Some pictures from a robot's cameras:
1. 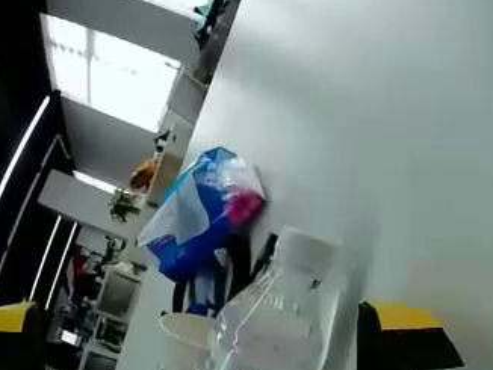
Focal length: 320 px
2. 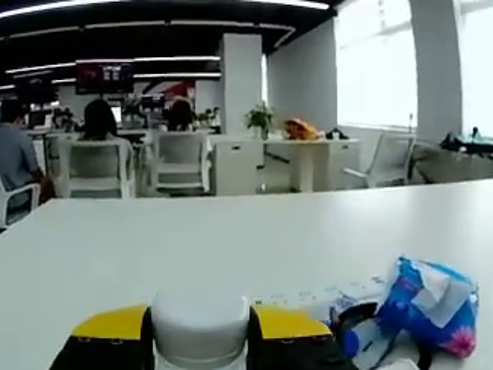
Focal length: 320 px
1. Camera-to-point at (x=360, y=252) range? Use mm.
592 millimeters
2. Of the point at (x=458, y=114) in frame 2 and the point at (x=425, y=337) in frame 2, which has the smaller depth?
the point at (x=425, y=337) in frame 2
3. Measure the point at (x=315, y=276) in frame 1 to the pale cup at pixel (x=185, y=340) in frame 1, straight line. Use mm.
102 millimeters
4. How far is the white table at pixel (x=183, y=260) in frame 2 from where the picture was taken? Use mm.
557 millimeters
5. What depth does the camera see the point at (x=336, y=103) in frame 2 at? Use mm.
4894 millimeters
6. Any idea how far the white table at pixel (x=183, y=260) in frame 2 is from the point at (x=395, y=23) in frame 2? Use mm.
4068 millimeters
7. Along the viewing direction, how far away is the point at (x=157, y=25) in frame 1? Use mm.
2848 millimeters
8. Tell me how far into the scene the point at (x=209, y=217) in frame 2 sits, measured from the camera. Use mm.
798 millimeters
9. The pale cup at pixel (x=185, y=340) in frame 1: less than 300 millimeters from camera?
yes
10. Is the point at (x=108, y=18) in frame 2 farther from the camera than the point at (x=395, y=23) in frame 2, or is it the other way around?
the point at (x=108, y=18) in frame 2
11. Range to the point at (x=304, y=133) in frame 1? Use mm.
297 millimeters
